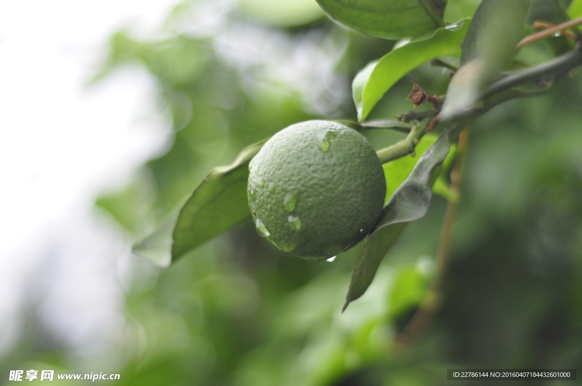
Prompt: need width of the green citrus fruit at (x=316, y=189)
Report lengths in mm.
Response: Looks like 42 millimetres.

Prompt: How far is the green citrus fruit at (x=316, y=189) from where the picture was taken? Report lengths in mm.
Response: Maybe 179 millimetres.

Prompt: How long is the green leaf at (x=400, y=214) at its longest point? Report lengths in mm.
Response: About 66 millimetres, I think.

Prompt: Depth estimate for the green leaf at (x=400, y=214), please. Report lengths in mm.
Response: I'd estimate 170 millimetres.

